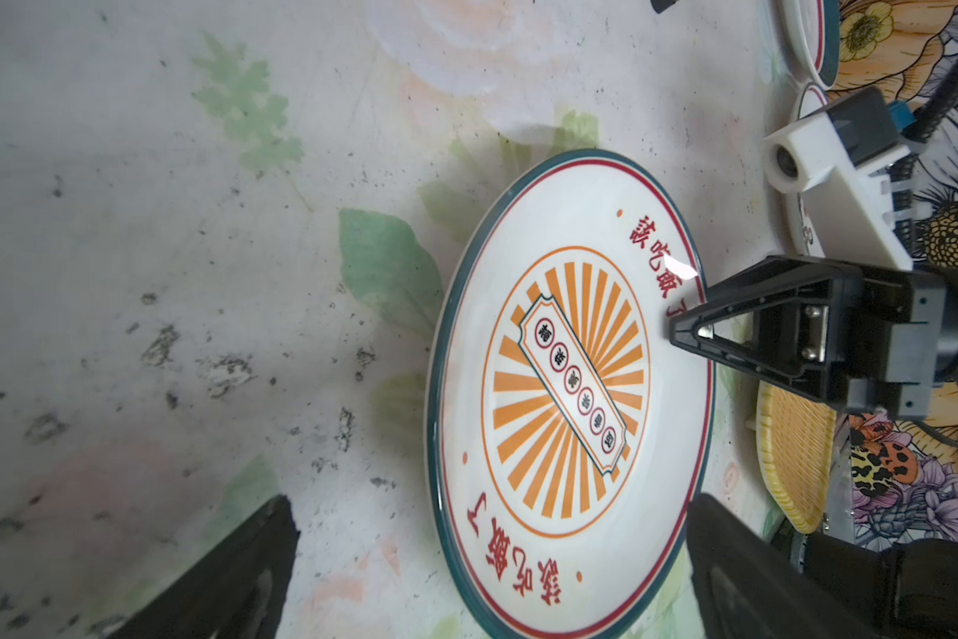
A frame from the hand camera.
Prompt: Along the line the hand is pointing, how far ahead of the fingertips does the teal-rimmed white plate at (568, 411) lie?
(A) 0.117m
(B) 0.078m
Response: B

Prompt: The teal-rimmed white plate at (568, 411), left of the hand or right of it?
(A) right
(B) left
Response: A

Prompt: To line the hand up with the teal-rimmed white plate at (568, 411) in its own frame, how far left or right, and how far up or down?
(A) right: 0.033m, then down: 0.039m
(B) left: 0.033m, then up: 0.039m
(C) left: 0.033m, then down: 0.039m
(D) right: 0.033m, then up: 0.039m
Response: A

